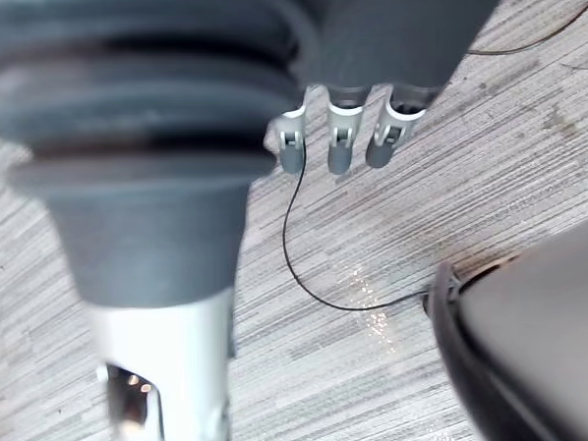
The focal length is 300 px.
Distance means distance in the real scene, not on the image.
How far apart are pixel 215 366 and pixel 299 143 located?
0.14 meters

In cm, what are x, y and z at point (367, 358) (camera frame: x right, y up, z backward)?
(14.7, -27.8, -58.3)

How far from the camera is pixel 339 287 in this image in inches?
25.00

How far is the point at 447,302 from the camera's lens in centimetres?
8.9

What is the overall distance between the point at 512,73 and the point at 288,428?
872 millimetres

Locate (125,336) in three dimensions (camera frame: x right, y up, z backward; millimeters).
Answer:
(-46, -31, -78)

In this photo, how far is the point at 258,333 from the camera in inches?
26.52

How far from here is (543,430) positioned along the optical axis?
0.05 m

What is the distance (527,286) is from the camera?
0.255 feet

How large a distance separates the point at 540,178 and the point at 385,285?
13.72 inches

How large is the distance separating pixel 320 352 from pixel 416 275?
0.26m

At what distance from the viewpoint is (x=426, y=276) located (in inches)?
22.96

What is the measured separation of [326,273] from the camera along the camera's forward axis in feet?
2.14

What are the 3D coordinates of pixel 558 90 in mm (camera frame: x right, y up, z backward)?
(515, 252, -582)

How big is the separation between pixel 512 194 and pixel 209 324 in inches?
25.93

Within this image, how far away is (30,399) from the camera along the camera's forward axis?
87.7 cm

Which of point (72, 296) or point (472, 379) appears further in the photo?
point (72, 296)

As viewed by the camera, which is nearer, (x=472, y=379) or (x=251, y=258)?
(x=472, y=379)

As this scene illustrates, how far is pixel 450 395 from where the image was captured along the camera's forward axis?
1.710 ft

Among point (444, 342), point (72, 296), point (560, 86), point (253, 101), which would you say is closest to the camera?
point (253, 101)

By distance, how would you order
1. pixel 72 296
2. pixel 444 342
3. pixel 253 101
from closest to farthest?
pixel 253 101 < pixel 444 342 < pixel 72 296

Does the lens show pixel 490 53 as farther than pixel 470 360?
Yes

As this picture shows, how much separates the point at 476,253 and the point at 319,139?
0.42 m
